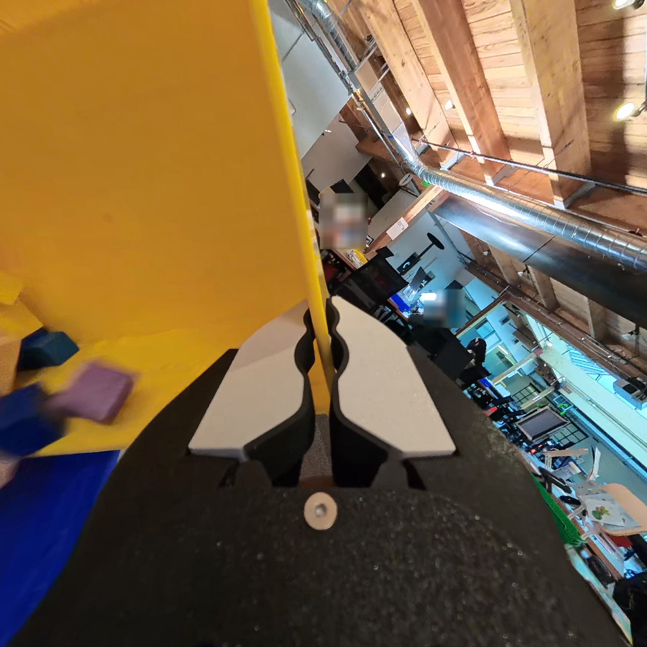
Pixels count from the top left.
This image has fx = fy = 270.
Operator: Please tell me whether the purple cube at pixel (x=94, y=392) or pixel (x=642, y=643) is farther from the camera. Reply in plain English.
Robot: Of the pair the purple cube at pixel (x=94, y=392) and pixel (x=642, y=643), the one farther out is pixel (x=642, y=643).
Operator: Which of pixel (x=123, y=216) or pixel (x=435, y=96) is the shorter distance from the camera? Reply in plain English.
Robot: Of the two, pixel (x=123, y=216) and pixel (x=435, y=96), the one nearest the camera is pixel (x=123, y=216).
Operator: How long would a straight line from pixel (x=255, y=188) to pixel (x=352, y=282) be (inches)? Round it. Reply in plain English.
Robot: Measured point to point, pixel (x=255, y=188) and pixel (x=352, y=282) are 102 inches apart.
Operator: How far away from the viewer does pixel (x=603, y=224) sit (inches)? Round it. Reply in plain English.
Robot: Pixel (x=603, y=224) appears at a camera distance of 113 inches.
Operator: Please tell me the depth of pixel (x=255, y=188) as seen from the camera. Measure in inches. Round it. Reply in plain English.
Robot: Measured from the camera, pixel (x=255, y=188) is 6 inches away.
